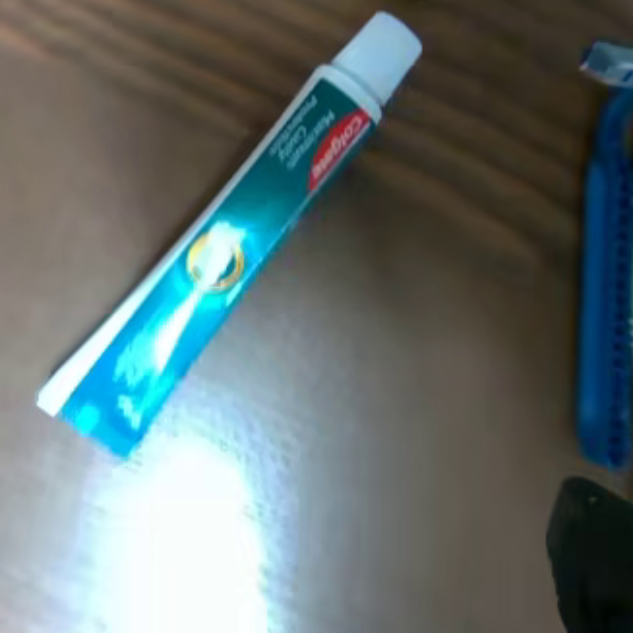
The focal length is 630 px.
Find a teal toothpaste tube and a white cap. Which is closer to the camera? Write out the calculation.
Teal toothpaste tube: pixel (105, 393), depth: about 18.4 cm
White cap: pixel (380, 55), depth: about 15.9 cm
Comparison: 15.9 < 18.4
Closer: white cap
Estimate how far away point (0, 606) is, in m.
0.204
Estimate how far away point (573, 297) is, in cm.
18.3
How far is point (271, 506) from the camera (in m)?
0.195
